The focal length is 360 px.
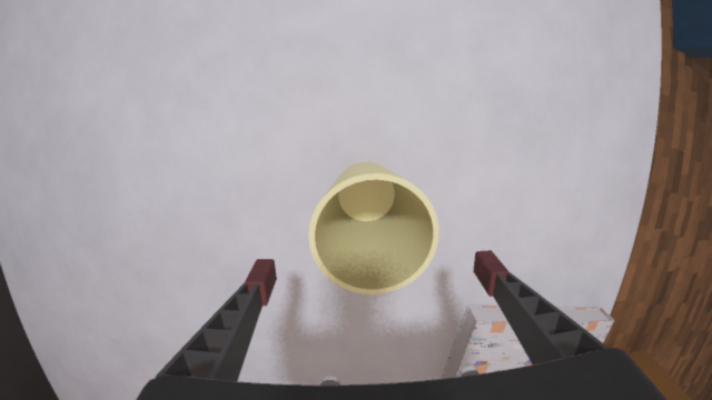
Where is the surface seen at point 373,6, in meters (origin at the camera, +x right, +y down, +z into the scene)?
(0.012, -0.134, 0.221)

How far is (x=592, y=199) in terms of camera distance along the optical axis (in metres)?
0.27

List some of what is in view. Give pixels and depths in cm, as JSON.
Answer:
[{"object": "cup", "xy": [373, 230], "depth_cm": 24.7}]

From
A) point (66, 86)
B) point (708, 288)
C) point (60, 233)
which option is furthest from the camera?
point (708, 288)

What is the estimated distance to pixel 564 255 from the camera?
279 mm

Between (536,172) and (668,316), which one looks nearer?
(536,172)

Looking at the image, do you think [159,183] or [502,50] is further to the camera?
[159,183]

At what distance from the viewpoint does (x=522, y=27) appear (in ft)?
0.74

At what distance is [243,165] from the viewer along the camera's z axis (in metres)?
0.25

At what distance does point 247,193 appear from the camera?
25.7cm

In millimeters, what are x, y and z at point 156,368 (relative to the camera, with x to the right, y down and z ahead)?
(-213, 180, 308)

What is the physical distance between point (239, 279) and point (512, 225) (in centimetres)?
22.7

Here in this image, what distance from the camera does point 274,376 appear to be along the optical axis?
0.31 meters

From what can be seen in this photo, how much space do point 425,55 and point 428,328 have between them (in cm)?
22.5

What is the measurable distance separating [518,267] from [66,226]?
420 millimetres

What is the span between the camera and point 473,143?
0.25 meters

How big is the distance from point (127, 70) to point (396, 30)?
208mm

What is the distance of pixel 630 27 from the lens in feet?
0.73
